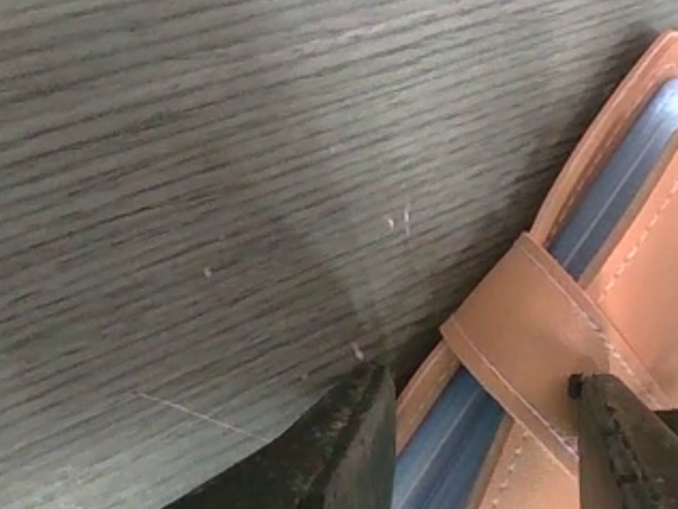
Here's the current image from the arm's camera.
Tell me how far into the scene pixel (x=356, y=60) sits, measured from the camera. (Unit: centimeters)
12.7 cm.
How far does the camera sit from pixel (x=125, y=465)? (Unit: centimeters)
13.5 cm.
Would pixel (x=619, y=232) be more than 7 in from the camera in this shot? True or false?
False.
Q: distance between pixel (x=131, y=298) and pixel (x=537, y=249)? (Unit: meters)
0.063 m.
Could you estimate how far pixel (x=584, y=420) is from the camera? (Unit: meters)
0.117 m.
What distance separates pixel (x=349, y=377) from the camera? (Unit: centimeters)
14.0 cm.
